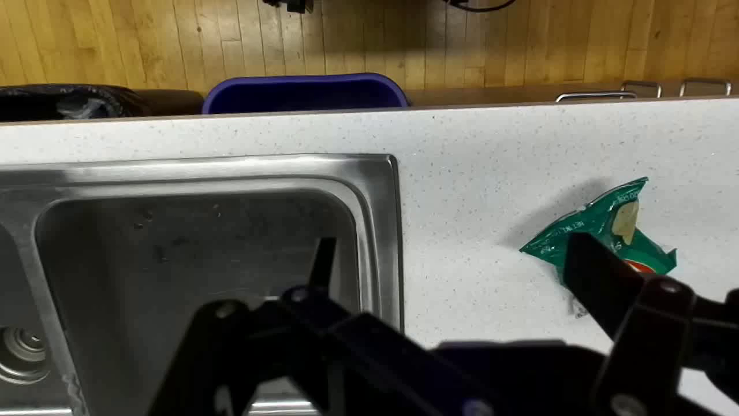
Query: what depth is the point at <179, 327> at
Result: Approximately 64.9 cm
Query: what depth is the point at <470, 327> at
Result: Approximately 50.1 cm
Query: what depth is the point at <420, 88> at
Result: Approximately 126.0 cm
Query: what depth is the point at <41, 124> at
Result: Approximately 42.5 cm
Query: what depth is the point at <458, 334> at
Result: Approximately 50.4 cm
